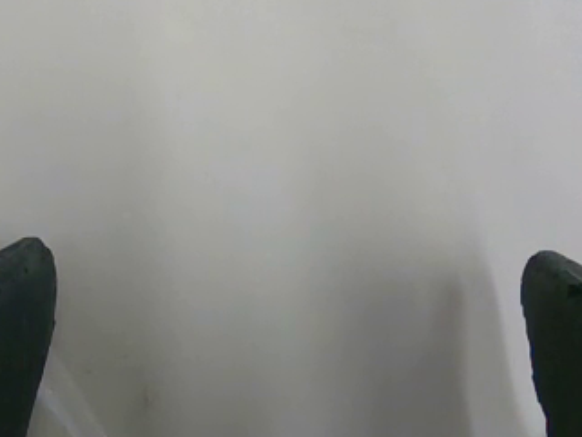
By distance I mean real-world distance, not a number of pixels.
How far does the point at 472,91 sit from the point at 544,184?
0.03 m

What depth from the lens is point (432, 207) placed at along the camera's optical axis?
0.572 feet

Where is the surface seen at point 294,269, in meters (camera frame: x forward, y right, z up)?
(0.166, 0.001, -0.010)

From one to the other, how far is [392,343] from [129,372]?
2.09 inches

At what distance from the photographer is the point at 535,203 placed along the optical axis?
17.8 cm

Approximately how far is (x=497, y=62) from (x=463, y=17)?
15 mm

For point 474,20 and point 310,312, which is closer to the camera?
point 310,312

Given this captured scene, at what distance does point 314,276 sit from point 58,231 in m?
0.05

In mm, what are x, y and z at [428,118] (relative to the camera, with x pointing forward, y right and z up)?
(182, 32, 23)

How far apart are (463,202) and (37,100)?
0.10 m

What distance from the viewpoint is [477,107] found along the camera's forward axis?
0.18m

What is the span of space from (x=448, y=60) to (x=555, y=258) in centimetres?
6.9

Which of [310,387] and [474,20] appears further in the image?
[474,20]

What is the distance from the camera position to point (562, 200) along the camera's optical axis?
0.18 m

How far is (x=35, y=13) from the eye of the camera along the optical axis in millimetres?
179

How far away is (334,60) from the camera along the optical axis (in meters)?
0.18

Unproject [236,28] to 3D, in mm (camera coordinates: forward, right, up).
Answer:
(183, -13, 45)

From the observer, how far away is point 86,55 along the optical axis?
6.96 inches

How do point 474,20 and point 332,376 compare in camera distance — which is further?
point 474,20

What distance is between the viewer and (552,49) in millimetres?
193

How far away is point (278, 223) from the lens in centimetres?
16.8
